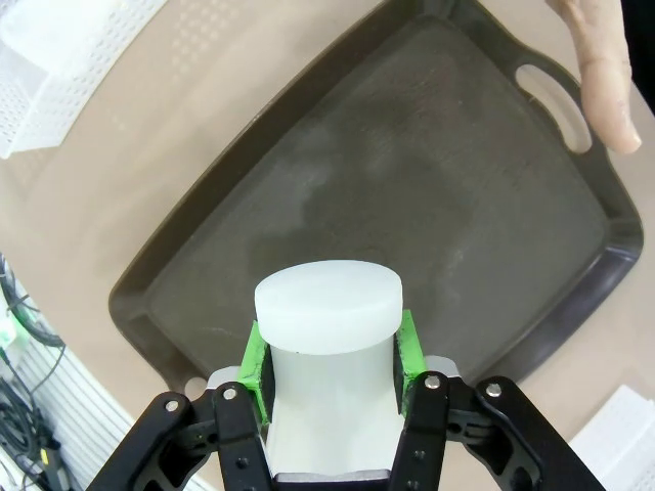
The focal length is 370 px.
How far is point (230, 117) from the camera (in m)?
0.267
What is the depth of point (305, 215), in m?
0.273
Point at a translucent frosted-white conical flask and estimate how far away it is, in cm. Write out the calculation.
Location: (328, 297)
Opposite edges: (273, 368), (391, 367)
Span in the image = sqrt((391 - 273)^2 + (368 - 367)^2) = 118 px
Real span ≈ 4.2 cm
Depth = focal length * real span / span in the image = 370 * 4.2 / 118 = 13.2 cm
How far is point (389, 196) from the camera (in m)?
0.266
